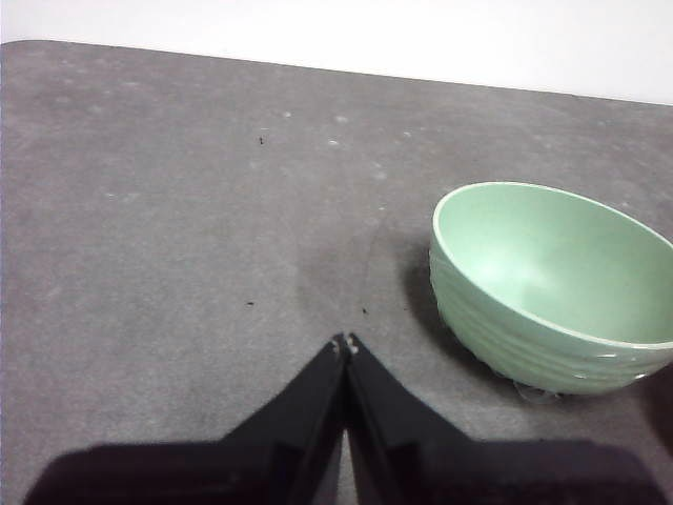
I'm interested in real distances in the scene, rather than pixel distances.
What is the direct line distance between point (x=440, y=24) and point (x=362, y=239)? 48.3cm
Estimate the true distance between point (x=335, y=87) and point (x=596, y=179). 35.7cm
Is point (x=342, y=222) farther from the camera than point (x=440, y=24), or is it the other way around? point (x=440, y=24)
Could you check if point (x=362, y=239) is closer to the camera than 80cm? yes
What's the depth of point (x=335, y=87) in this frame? 67.3cm
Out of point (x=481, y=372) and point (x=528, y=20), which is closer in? point (x=481, y=372)
